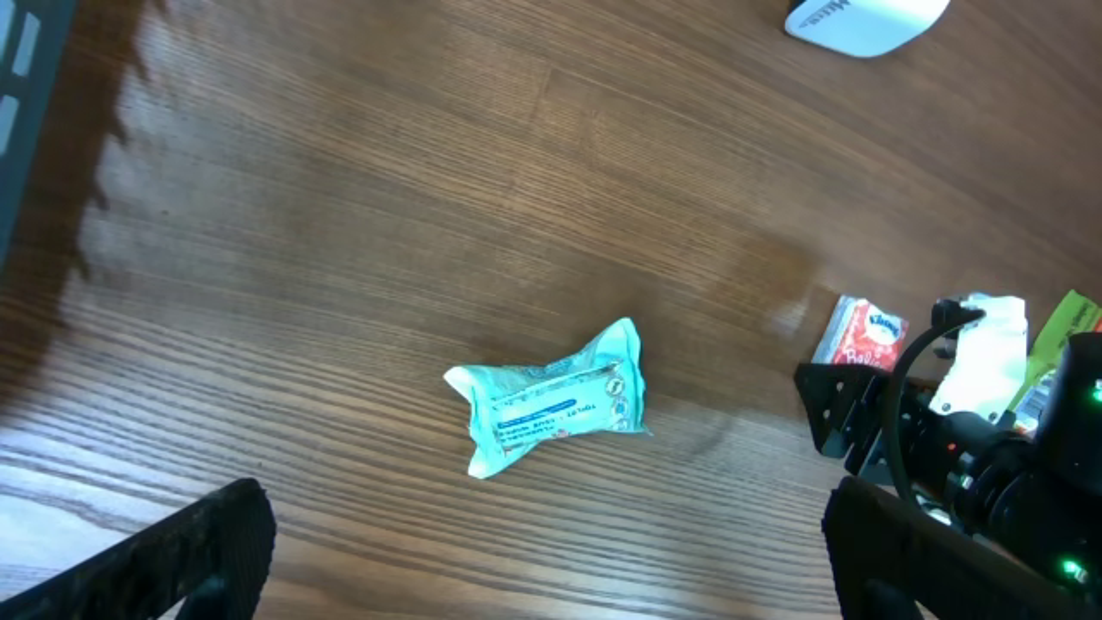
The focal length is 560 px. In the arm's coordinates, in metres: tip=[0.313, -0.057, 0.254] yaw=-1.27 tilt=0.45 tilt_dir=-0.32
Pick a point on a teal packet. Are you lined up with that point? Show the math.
Teal packet: pixel (572, 396)
Spot straight below the gripper: (437, 324)
Gap right in the picture ≈ 0.076 m
Gap up in the picture ≈ -0.040 m
Picture right, in the arm's axes = (cos(yaw), sin(yaw)) = (cos(-1.27), sin(-1.27)) = (0.296, -0.955)
Picture up, in the arm's axes = (-sin(yaw), cos(yaw)) = (0.955, 0.296)
Move = gap right × picture right + gap up × picture up = 0.076 × (0.296, -0.955) + (-0.040) × (0.955, 0.296) = (-0.016, -0.084) m
Goal = tip + move = (0.313, -0.057) + (-0.016, -0.084) = (0.297, -0.141) m
Length of the move = √((-0.016)² + (-0.084)²) = 0.086 m
Lined up (within 0.02 m)? 0.086 ≥ 0.02, so no
